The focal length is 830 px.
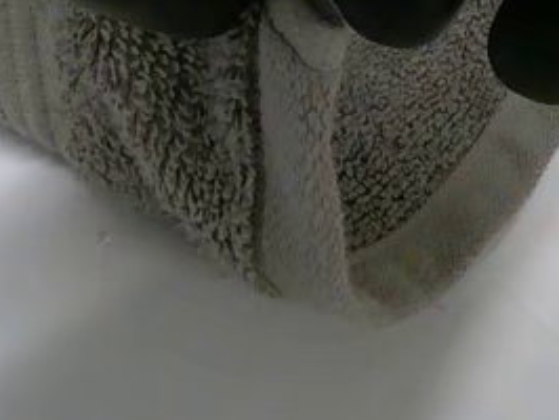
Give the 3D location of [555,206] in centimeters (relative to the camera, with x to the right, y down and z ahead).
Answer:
(7.3, -0.1, 21.8)

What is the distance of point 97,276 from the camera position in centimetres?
15.8

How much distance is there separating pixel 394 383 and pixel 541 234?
6.6cm

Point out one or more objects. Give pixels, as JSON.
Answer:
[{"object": "hem", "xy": [299, 137]}]

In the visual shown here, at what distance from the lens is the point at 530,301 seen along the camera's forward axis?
0.195 metres

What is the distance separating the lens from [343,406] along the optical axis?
162mm

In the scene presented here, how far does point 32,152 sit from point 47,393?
0.047 metres

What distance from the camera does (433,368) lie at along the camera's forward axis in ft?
0.571

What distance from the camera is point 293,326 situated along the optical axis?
0.166 meters

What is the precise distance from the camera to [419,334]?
0.581 ft

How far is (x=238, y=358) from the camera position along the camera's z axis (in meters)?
0.159

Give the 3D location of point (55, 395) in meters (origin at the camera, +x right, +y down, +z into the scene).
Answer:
(-0.038, 0.031, 0.145)

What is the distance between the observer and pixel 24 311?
150 millimetres

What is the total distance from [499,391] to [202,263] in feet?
0.223
